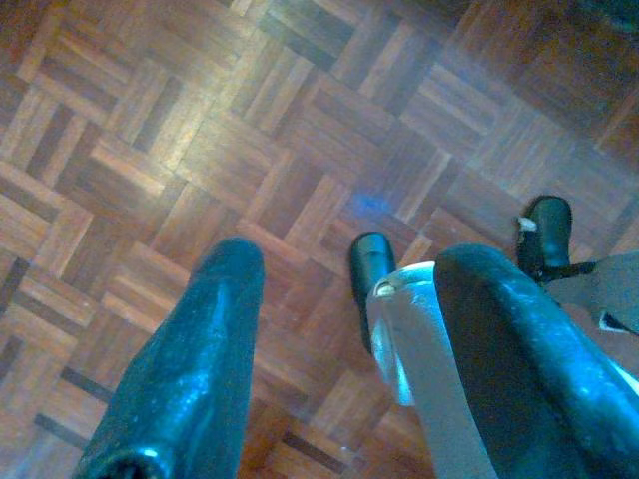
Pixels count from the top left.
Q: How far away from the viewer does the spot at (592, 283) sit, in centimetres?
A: 49.4 centimetres
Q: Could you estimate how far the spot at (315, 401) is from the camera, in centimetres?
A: 70.2 centimetres
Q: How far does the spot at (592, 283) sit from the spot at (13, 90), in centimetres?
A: 89.1 centimetres
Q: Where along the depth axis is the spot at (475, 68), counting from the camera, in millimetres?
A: 631 millimetres
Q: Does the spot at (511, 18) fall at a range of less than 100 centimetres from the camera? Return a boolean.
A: True
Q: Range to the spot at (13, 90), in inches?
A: 25.4 inches
